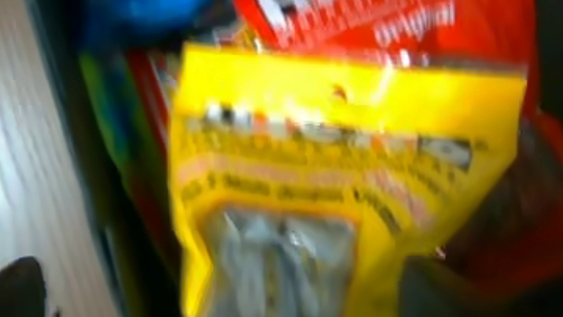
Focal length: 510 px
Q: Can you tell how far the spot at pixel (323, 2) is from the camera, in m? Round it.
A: About 0.17 meters.
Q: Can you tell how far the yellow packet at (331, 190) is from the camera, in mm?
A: About 143 millimeters.
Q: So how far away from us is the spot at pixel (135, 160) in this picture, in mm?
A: About 191 millimeters.
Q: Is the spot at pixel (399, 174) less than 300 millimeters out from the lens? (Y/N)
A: Y.
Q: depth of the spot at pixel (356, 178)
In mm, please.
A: About 144 millimeters.
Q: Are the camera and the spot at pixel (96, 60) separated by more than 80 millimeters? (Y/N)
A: Y.
